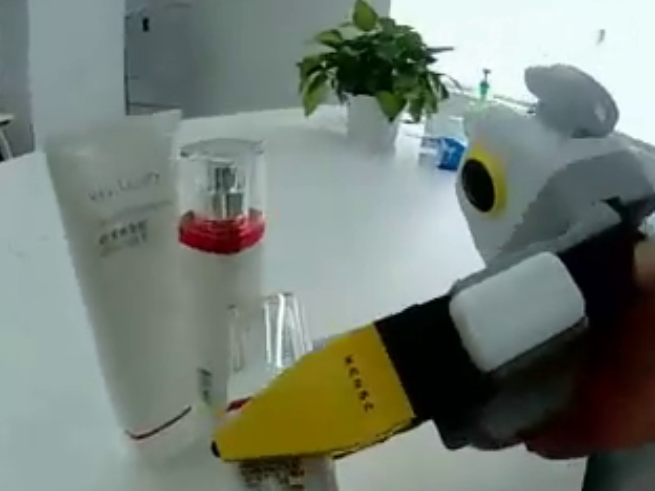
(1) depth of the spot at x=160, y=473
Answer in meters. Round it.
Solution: 0.21 m.
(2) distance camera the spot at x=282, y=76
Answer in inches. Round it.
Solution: 105 in.
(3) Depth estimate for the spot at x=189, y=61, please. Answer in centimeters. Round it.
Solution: 293 cm.
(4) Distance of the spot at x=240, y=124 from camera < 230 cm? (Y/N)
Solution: Y.
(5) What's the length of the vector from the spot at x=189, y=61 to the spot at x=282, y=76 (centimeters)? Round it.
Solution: 79 cm.
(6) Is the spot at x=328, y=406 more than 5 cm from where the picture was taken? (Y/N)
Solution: Y.
